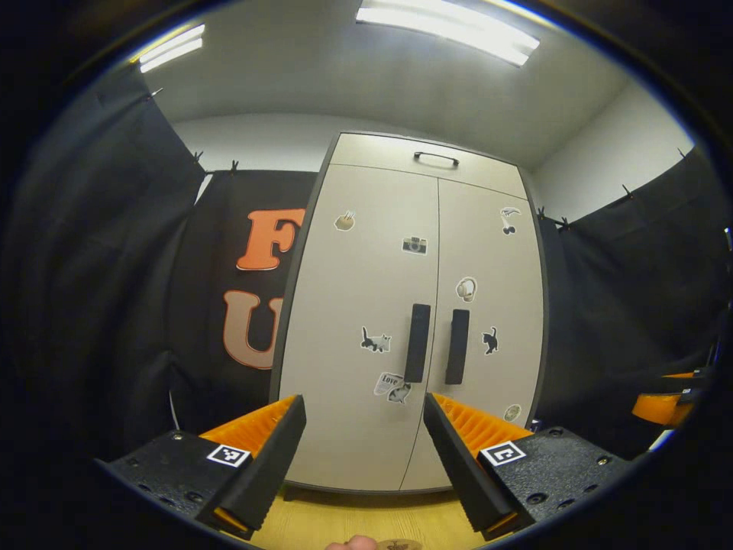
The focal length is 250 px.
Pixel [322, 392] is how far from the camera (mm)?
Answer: Roughly 353 mm
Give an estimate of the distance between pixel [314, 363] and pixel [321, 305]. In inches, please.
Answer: Roughly 4.3 in
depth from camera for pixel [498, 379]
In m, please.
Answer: Roughly 0.364 m
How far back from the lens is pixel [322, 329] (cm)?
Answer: Roughly 38.6 cm
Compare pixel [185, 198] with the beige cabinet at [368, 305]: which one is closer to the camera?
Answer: The beige cabinet at [368, 305]
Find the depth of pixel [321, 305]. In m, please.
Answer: Roughly 0.398 m
